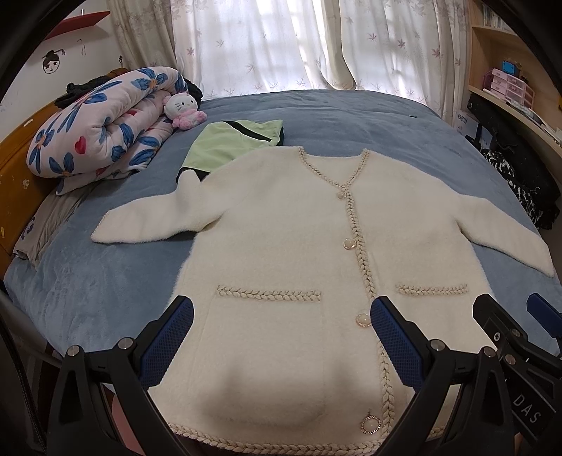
- Checking: how far is the bed located at column 105, row 280 from my camera right now? Give it in mm.
- 334 millimeters
- what is distance of the folded green garment located at column 231, row 143 to the camera
Give it in mm.
- 585 millimeters
- What depth does the camera see the plush cat located at column 184, row 108 at? Give it in mm.
- 781 millimeters
- Quick one: the spot at column 351, row 377 or the spot at column 445, row 277, which is farther out from the camera?
- the spot at column 445, row 277
- which is deeper the spot at column 222, row 119 or the cream fluffy cardigan located at column 281, row 224
- the spot at column 222, row 119
- Quick one: depth of the spot at column 420, row 188? Give it in mm.
- 423 millimeters
- If you measured straight from the folded green garment located at column 231, row 143 to the plush cat located at column 184, row 108 with a ruler, what would you get? Give it in mm.
- 459 millimeters
- How far off is the spot at column 438, row 316 from whoever took this picture? Give it in mm.
- 233 millimeters
